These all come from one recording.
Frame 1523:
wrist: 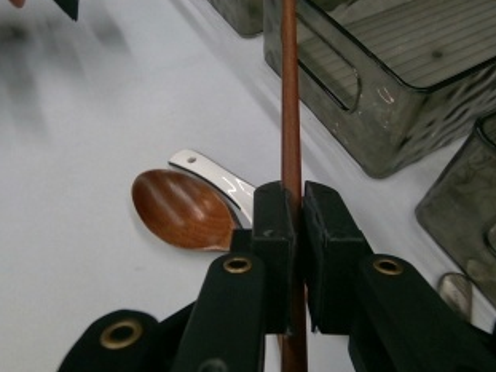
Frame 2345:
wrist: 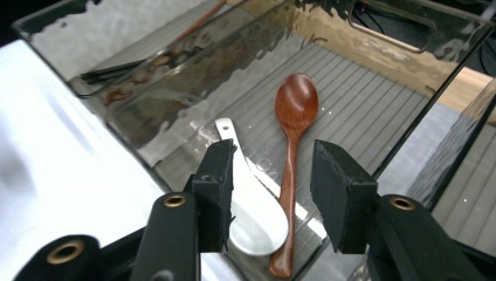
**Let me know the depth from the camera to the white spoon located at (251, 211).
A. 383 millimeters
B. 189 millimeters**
B

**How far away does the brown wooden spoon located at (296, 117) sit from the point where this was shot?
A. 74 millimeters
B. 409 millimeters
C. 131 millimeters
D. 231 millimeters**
D

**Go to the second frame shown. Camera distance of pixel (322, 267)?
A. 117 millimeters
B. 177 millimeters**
B

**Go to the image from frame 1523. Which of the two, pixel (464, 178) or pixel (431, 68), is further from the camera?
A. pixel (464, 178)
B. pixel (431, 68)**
B

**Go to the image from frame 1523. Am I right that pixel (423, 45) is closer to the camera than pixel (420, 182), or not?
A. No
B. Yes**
A

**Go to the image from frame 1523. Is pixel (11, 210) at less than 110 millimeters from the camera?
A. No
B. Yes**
A

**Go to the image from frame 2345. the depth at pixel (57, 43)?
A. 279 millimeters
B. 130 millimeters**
A

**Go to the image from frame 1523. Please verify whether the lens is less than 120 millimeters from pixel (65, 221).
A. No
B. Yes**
A

